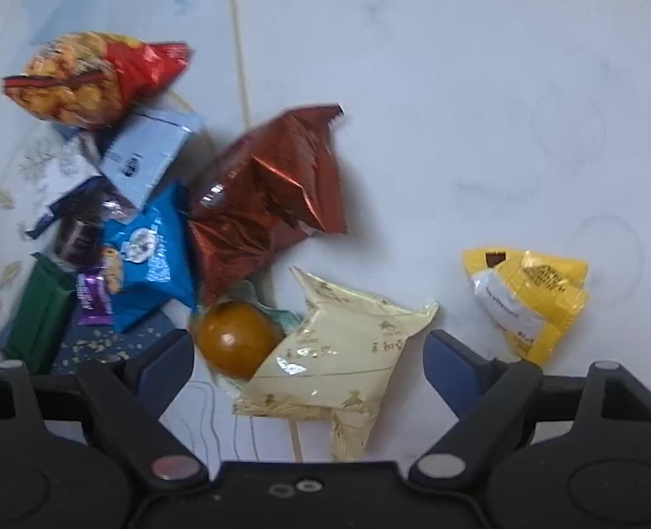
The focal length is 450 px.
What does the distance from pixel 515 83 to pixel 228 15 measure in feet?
0.638

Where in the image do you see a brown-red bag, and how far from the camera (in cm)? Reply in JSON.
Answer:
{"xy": [265, 196], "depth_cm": 19.6}

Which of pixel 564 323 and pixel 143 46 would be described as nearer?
pixel 564 323

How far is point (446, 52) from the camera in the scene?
22.8 cm

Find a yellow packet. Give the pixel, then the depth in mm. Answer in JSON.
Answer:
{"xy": [531, 298], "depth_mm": 166}

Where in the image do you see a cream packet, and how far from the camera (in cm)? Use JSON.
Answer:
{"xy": [337, 353], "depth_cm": 17.9}

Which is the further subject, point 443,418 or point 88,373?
point 443,418

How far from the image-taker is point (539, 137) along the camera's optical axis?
0.209 metres

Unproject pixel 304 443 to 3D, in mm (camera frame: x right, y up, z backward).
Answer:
(-11, -93, -221)

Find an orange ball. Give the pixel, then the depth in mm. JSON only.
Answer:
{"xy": [238, 337], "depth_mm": 207}

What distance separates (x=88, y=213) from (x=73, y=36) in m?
0.114

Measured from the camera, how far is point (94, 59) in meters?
0.221

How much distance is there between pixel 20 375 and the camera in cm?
7.4

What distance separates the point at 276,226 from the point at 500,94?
13.8 centimetres

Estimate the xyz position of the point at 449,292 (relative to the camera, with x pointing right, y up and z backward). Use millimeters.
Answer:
(60, -14, -213)

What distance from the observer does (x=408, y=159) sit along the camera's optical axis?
0.226 meters

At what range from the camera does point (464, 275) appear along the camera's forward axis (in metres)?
0.212

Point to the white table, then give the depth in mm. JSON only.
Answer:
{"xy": [472, 32], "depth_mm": 225}

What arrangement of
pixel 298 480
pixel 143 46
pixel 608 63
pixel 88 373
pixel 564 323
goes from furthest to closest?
pixel 143 46, pixel 608 63, pixel 564 323, pixel 88 373, pixel 298 480

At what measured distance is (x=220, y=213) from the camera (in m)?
0.193

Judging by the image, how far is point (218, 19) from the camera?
10.73 inches

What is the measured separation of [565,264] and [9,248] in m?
0.384
